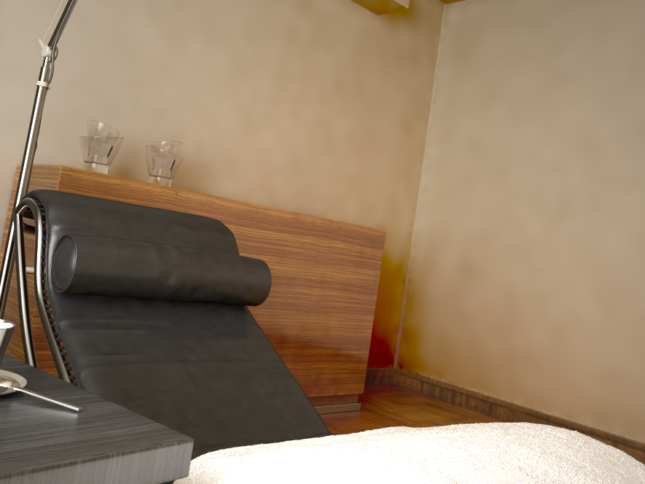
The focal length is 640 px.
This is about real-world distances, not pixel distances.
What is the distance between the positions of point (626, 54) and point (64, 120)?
9.05 ft

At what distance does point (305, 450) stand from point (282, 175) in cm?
252

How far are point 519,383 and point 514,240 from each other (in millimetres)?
773

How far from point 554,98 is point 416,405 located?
1.86 metres

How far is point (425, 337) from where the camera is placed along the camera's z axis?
3979 mm

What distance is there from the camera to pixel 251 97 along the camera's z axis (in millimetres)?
3134

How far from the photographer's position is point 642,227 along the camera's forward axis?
3155 mm

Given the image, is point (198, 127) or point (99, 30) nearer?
point (99, 30)

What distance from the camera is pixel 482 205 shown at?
380 centimetres

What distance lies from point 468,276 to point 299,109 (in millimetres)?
1405

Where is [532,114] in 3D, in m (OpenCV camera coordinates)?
(1.20, -0.72, 3.63)

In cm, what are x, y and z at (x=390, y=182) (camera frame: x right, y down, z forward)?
(42, -36, 393)

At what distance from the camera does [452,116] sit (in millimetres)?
4013

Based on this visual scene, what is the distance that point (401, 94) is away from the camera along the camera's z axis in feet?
12.9

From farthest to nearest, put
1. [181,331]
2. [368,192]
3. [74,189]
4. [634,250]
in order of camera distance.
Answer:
[368,192]
[634,250]
[74,189]
[181,331]

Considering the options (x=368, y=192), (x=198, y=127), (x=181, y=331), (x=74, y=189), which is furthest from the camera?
(x=368, y=192)

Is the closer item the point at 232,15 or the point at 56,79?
the point at 56,79

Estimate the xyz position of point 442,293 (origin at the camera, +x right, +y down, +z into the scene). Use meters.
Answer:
(0.73, 0.31, 3.93)

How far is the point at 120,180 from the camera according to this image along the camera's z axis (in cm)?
224

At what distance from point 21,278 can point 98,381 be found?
430 mm

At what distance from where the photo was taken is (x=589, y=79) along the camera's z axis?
3.41m

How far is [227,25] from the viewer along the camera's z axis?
9.81 ft

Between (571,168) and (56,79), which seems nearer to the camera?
(56,79)
